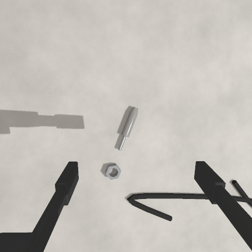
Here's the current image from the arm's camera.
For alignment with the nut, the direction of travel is left.
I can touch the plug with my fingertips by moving 0 inches left, 0 inches up and 4 inches forward.
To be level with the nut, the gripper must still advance 4 inches.
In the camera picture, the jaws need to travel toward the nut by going down.
